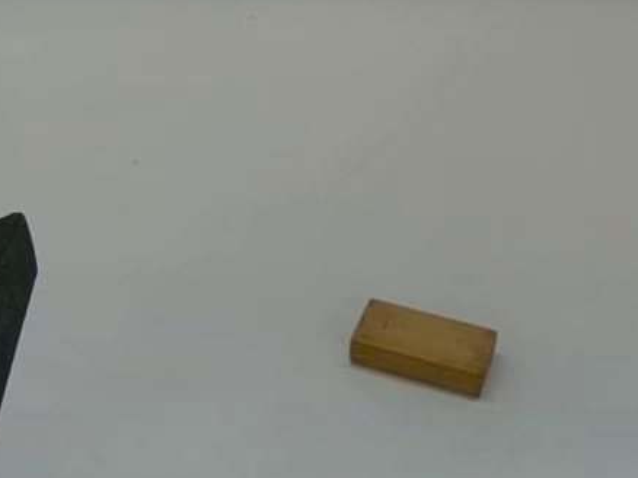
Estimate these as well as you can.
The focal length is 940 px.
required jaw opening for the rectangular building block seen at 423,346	2.8 cm
